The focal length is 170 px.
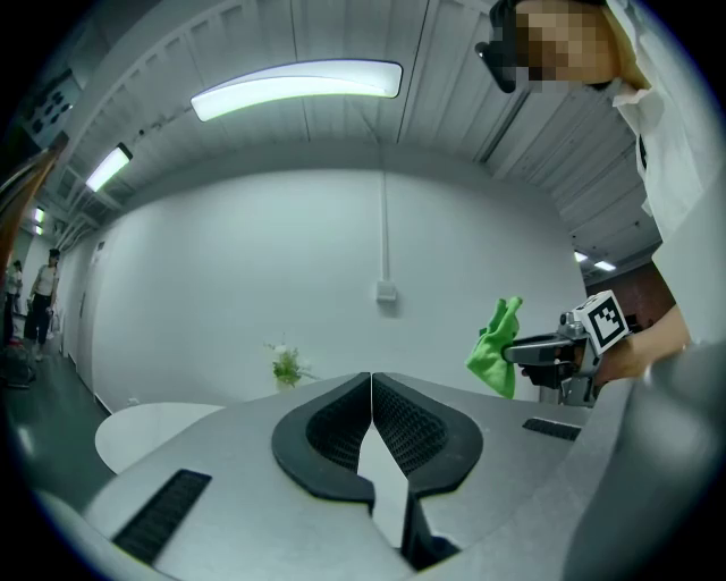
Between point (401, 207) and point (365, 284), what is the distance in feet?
1.690

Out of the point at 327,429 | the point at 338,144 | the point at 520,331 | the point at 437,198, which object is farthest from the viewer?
the point at 338,144

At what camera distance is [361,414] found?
0.090 m

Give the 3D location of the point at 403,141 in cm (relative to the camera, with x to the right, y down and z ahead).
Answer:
(29.0, -119.3, 110.0)

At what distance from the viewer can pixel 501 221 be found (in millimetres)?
975

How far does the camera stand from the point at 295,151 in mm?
1033

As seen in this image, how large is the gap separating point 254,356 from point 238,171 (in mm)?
1328

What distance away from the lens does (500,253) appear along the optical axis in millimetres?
903

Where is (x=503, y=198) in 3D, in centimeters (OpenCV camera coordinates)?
(107.4, -73.0, 104.6)

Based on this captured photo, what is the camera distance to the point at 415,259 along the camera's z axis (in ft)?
2.787

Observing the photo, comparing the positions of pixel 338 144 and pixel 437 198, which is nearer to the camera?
pixel 437 198

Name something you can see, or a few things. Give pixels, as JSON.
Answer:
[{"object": "cloth", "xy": [494, 346]}]

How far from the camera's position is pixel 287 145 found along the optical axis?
1.055m

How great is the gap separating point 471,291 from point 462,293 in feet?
0.200

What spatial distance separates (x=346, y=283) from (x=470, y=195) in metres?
1.052

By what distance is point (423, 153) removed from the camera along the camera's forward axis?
3.586ft

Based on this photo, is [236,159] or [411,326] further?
[236,159]

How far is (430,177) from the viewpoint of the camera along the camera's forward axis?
1.018 meters
